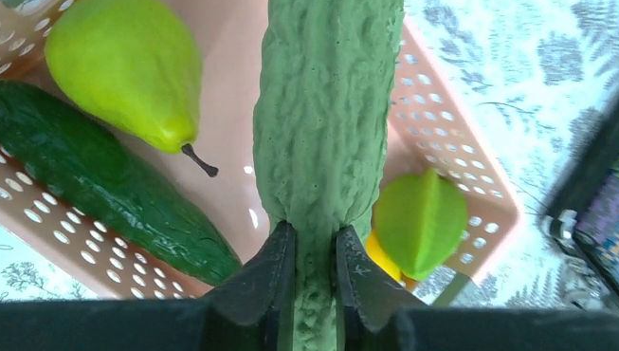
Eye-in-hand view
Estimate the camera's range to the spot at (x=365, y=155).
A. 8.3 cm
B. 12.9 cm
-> B
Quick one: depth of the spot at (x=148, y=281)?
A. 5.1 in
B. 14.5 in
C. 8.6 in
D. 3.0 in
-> C
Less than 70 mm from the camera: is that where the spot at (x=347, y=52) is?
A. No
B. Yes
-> A
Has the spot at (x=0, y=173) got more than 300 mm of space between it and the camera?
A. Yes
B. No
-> B
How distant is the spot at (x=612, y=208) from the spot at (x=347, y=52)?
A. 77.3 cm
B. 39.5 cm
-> B
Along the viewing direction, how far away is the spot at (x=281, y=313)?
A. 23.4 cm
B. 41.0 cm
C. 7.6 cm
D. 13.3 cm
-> C
